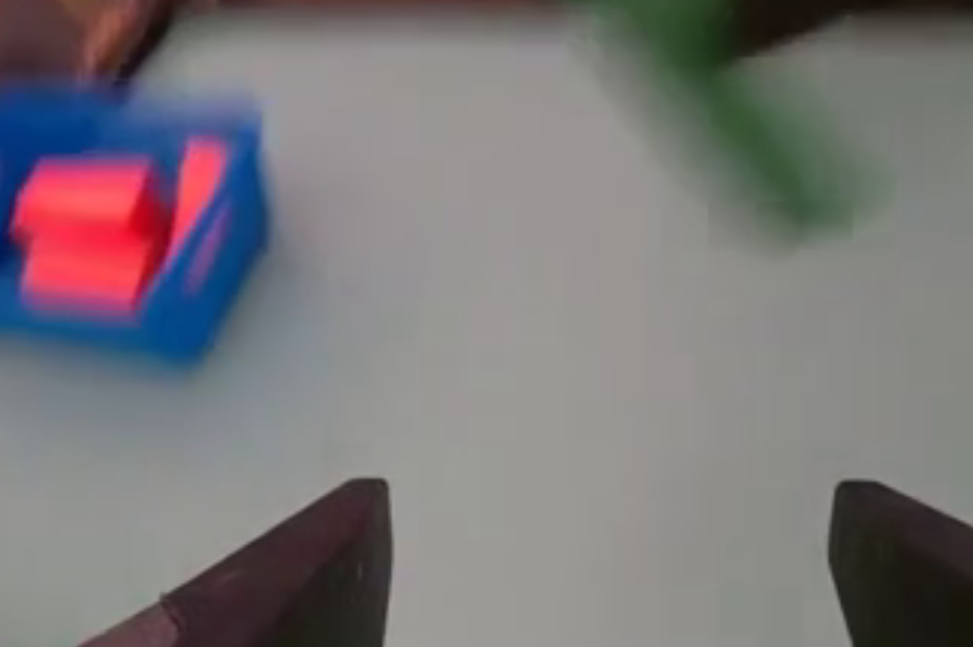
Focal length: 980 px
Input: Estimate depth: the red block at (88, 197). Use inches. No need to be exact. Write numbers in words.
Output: seventeen inches
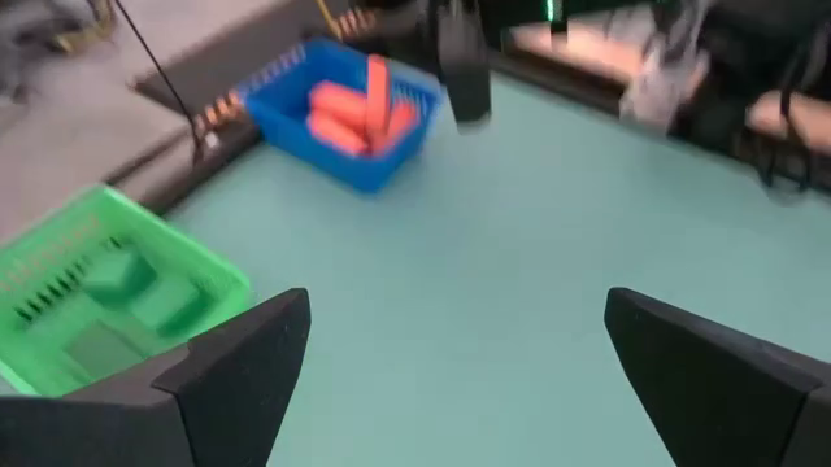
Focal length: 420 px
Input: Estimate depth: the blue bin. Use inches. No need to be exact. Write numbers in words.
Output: seventeen inches
